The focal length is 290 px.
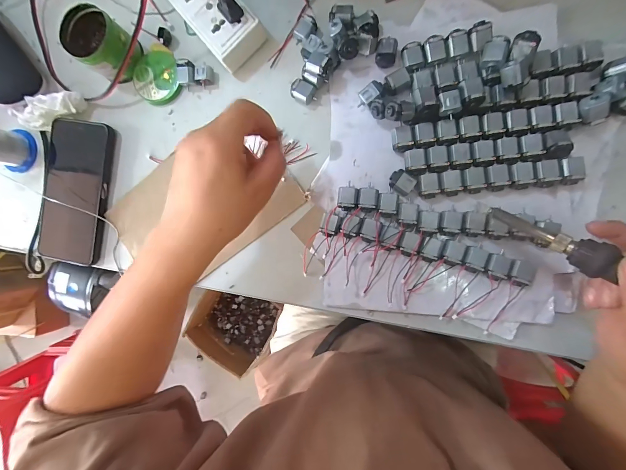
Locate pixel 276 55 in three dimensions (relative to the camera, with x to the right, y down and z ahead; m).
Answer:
(-0.039, -0.191, 0.313)

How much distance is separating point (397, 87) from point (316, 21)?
0.372 feet

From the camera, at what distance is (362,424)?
21.8cm

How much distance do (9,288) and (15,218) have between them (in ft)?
3.128

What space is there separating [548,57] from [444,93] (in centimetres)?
9.6

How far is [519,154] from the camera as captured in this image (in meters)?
0.257

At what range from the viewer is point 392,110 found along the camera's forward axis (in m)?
0.256

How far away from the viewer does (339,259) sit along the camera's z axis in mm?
300

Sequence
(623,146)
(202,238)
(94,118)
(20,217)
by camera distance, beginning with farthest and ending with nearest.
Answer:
(20,217) → (94,118) → (623,146) → (202,238)

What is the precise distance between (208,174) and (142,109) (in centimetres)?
22.1

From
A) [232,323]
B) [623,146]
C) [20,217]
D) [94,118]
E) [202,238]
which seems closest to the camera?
[202,238]

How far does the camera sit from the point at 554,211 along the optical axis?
25.9cm

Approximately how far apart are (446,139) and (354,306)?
0.180 m

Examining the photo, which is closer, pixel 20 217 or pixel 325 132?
pixel 325 132

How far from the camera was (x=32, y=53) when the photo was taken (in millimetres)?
357

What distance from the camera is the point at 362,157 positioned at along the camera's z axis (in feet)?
0.969

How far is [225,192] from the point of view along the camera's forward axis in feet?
0.646

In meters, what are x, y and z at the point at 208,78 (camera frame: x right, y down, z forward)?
(-0.112, -0.168, 0.315)

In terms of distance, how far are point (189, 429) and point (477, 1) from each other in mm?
489

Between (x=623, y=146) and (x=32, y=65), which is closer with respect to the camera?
(x=623, y=146)

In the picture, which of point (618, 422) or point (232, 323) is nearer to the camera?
point (618, 422)

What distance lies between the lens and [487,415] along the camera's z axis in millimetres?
230

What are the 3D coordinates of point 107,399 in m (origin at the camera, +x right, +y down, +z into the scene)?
(-0.163, 0.130, 0.233)
